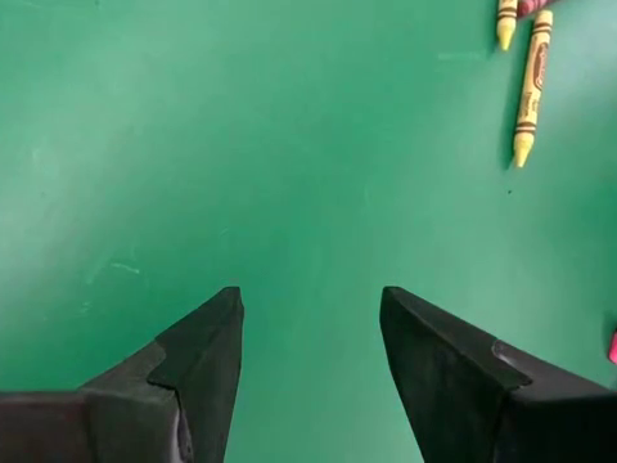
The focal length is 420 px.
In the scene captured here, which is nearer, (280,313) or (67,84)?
(67,84)

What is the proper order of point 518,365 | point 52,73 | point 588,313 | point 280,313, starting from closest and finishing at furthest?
point 518,365 < point 52,73 < point 280,313 < point 588,313

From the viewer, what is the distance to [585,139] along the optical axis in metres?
0.258

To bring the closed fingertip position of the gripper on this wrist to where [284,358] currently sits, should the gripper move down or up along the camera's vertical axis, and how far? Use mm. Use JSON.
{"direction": "down", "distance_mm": 28}

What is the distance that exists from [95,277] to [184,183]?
0.043 m

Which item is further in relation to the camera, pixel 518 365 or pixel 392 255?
pixel 392 255

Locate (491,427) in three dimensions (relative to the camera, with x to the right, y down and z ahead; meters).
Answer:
(0.027, 0.029, 0.063)

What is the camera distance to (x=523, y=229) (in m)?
0.225

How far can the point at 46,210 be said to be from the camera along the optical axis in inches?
4.82

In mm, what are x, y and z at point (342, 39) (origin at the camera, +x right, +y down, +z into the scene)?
(14, -83, 182)

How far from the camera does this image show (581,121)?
0.846ft

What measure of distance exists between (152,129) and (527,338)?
0.666 feet

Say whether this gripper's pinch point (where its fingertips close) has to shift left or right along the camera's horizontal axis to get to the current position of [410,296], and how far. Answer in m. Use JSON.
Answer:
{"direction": "right", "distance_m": 0.024}

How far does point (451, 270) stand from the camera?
0.653 feet

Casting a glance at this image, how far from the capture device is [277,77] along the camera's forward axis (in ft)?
0.540

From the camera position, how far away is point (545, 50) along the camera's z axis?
227 millimetres

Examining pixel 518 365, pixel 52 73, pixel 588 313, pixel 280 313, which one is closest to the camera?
pixel 518 365

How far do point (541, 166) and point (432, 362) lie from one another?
0.197 meters

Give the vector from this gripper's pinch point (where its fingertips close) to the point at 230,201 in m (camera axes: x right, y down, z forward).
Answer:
(-0.030, -0.031, 0.042)

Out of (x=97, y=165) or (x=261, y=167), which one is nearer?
(x=97, y=165)

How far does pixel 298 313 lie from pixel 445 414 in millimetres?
88

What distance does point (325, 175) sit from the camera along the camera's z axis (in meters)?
0.171

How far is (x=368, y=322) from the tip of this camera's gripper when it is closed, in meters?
0.070

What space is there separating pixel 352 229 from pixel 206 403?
11.4cm

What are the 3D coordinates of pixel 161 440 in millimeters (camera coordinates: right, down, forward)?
(-19, 27, 52)

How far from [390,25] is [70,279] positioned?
17.2 cm

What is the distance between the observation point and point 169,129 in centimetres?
14.3
